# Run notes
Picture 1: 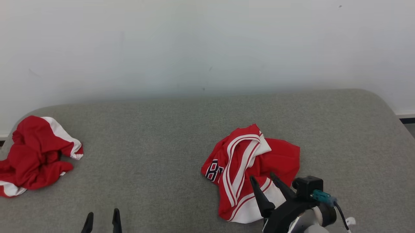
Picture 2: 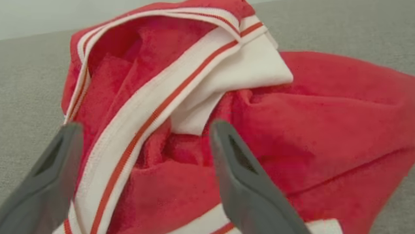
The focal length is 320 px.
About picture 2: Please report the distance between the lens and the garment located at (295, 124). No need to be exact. About 18cm.
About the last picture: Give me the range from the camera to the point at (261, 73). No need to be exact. About 20cm.
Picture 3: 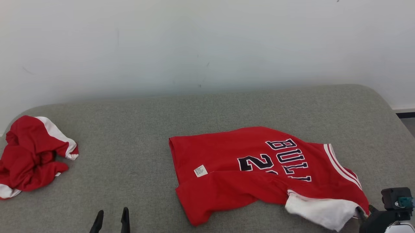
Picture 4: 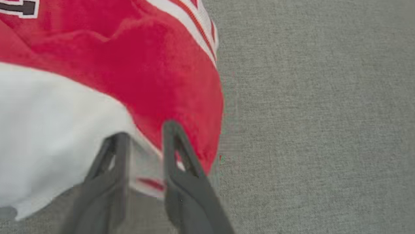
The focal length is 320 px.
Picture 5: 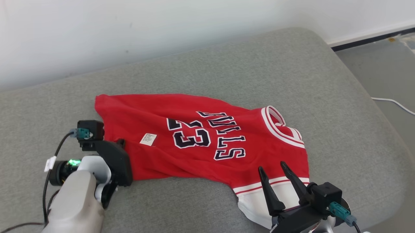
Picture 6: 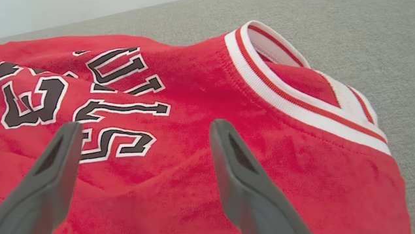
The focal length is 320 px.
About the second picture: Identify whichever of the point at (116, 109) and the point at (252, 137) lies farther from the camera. The point at (252, 137).
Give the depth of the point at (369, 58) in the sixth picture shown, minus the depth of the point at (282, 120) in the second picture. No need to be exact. 9cm.
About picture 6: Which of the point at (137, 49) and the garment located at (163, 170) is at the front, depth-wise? The garment located at (163, 170).
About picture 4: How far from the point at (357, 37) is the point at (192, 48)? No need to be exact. About 15cm.
